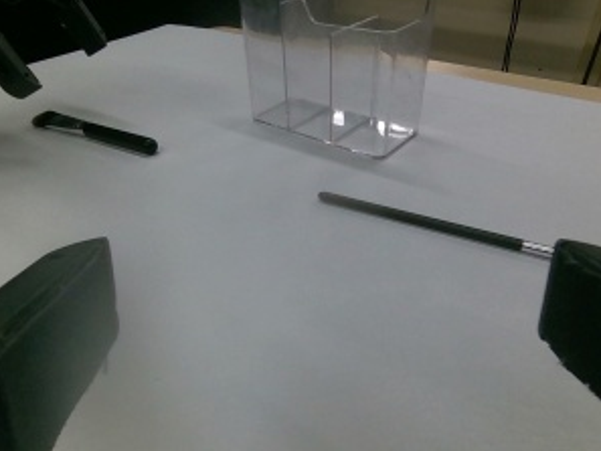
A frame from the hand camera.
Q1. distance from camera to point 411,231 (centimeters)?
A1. roughly 24.3 cm

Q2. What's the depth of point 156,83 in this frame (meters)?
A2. roughly 0.453 m

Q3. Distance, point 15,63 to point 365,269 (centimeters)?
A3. roughly 26.1 cm

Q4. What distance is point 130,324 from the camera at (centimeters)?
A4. roughly 19.6 cm

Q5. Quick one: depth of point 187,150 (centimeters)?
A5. roughly 33.1 cm

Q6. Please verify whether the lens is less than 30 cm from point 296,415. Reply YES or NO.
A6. YES

